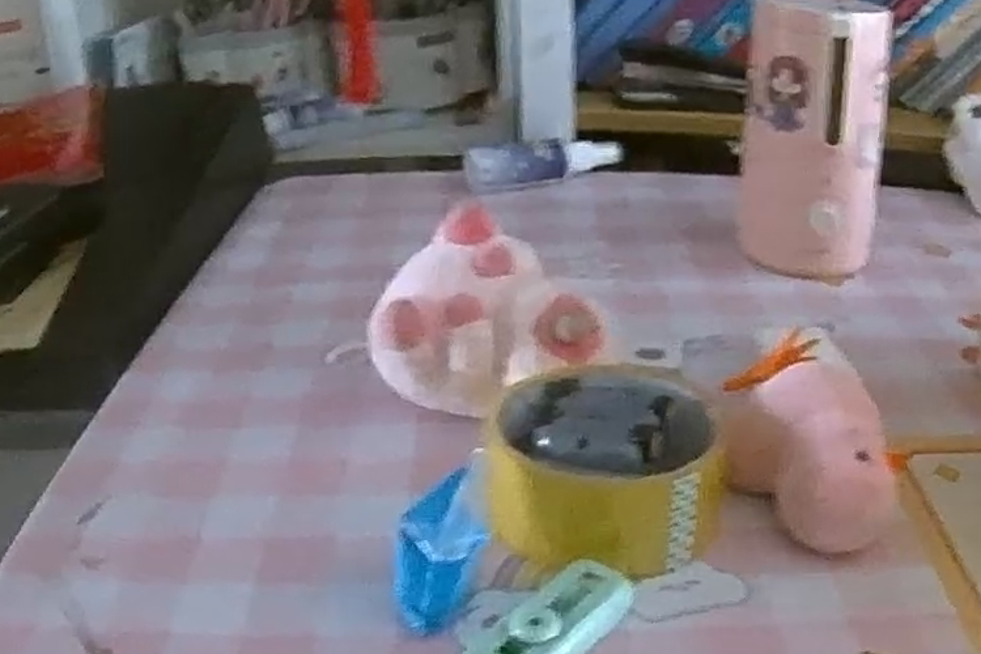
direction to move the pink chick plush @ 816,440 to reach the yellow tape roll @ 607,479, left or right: left
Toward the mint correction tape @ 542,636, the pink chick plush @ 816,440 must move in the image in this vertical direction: down.
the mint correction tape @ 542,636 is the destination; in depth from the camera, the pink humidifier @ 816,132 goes closer
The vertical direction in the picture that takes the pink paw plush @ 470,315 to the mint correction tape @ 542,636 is down.
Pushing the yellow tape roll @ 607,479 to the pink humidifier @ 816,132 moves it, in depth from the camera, farther
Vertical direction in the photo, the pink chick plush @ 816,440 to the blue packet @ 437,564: down.
